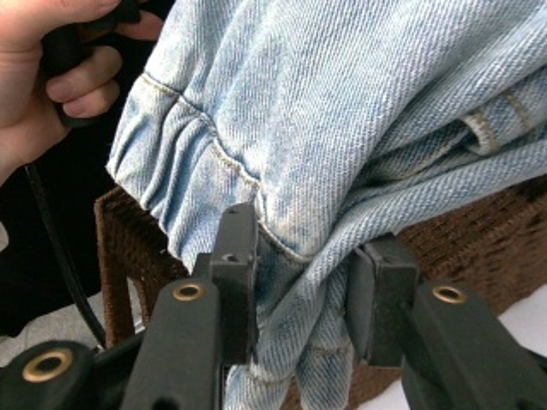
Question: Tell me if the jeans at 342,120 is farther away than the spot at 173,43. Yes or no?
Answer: No.

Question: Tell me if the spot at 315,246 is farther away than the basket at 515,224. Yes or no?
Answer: No.

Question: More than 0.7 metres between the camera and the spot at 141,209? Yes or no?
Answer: No.

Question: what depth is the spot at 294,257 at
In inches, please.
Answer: 3.6 inches.

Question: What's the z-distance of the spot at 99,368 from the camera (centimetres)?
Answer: 5.9 centimetres.

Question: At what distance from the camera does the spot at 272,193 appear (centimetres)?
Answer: 9.5 centimetres.

